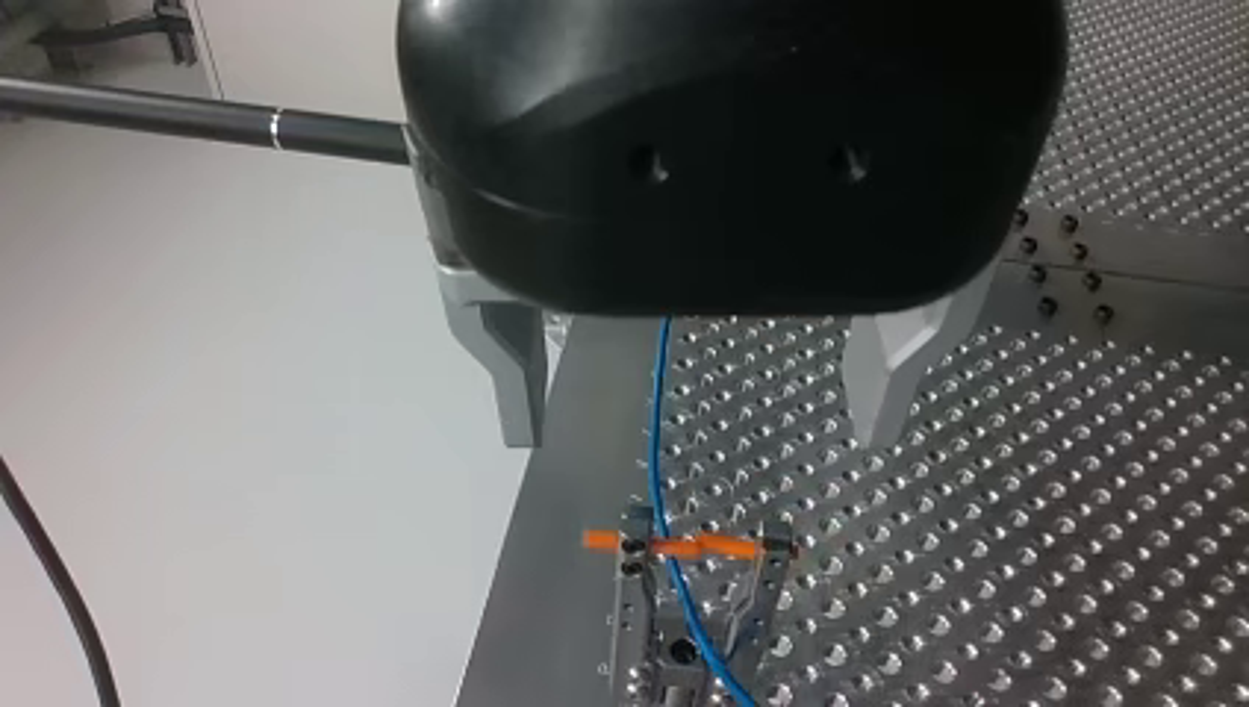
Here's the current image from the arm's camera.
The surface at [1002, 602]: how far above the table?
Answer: about 0 millimetres
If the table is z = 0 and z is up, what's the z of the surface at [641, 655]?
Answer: about 125 millimetres
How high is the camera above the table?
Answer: about 299 millimetres
